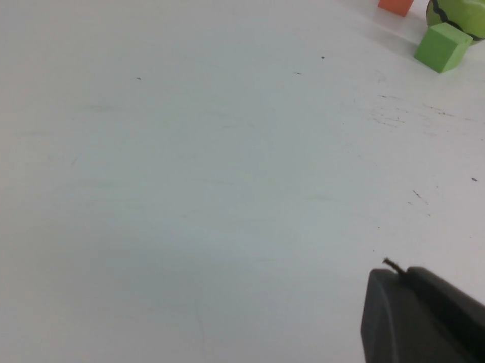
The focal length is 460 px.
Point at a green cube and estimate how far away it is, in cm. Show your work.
Pixel: (442, 47)
Edges: (430, 67), (454, 28)
Size in pixels = √((454 - 430)² + (67 - 28)²) = 46 px
Real size ≈ 4.4 cm
Depth = focal length · real size / size in pixels = 460 · 4.4 / 46 = 44.0 cm
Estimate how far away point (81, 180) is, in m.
0.27
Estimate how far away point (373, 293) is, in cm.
10.9
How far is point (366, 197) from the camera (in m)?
0.30
